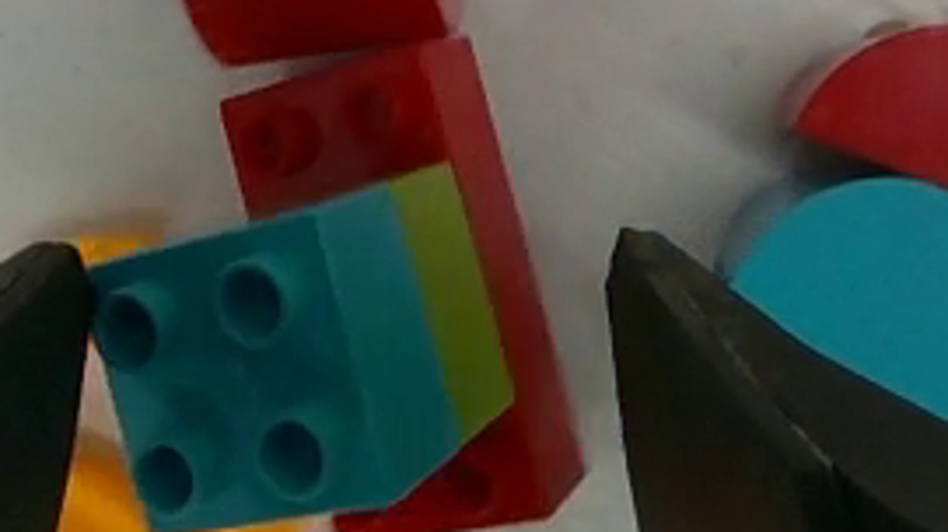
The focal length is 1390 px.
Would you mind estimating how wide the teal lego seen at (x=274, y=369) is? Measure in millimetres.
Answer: 33
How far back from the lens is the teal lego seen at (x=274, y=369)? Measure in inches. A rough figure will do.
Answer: 5
